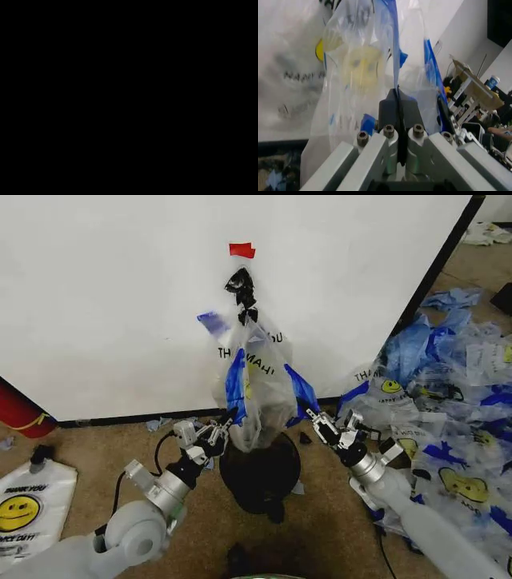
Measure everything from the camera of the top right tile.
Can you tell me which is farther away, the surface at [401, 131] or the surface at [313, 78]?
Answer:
The surface at [313, 78]
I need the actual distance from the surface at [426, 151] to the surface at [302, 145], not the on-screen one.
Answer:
About 54.5 centimetres
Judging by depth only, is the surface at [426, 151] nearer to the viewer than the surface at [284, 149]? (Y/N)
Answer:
Y
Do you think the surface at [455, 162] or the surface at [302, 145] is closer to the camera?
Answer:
The surface at [455, 162]
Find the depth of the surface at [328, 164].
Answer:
About 6.6 centimetres
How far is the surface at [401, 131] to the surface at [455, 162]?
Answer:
About 4.2 centimetres
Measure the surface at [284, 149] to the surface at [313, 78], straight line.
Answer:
About 26.2 centimetres
